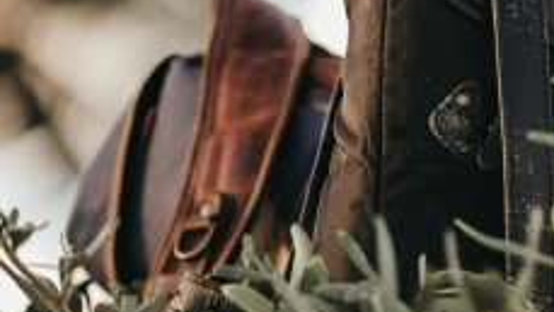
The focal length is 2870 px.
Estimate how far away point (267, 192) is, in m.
2.15
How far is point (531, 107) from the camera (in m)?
1.71
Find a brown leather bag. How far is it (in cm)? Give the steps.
Location: (209, 153)
Edge pixels: (122, 279), (296, 22)
Span in pixels = √((296 − 122)² + (279 − 22)²) = 310 px
True span ≈ 23.8 cm
Distance from the camera = focal length × true span ÷ span in pixels = 2870 × 23.8 ÷ 310 = 220.3 cm
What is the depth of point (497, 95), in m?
1.73
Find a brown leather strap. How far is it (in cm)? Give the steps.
Location: (233, 131)
Edge pixels: (168, 289), (269, 6)
Span in pixels = √((269 − 168)² + (289 − 6)²) = 300 px
True span ≈ 22.8 cm
Distance from the camera = focal length × true span ÷ span in pixels = 2870 × 22.8 ÷ 300 = 218.1 cm
